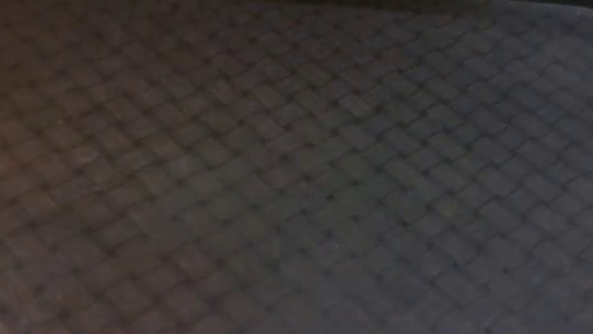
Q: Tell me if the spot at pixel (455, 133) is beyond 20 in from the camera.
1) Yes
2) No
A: 2) No
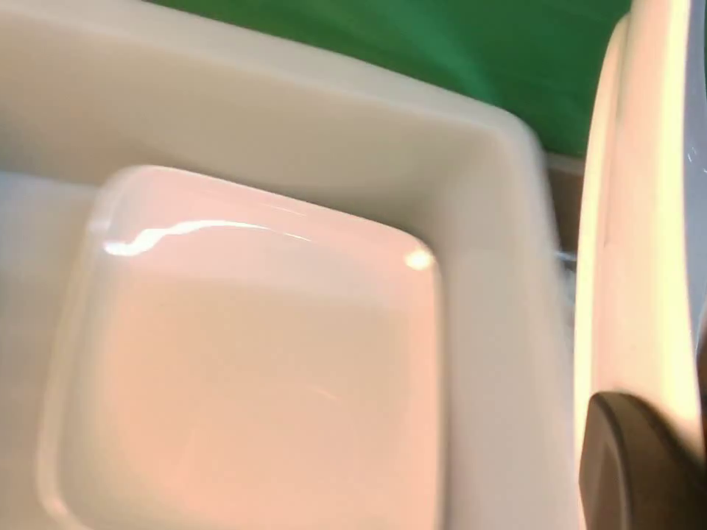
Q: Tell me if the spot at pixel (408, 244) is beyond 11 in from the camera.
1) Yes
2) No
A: 1) Yes
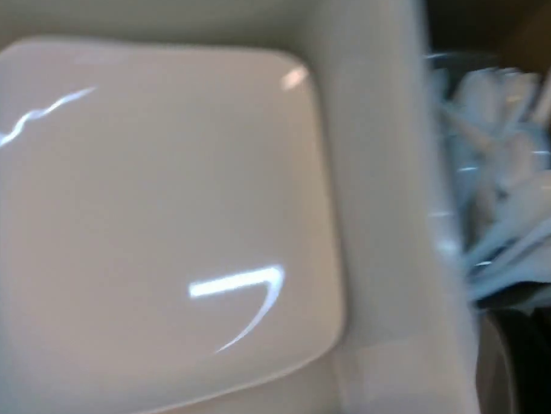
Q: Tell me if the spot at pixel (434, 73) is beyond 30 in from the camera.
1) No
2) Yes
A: 1) No
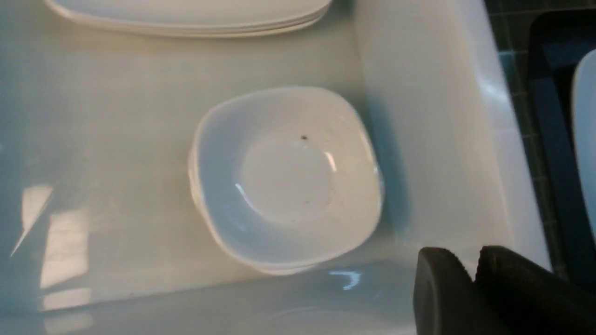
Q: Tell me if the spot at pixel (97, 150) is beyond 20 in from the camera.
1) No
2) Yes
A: 1) No
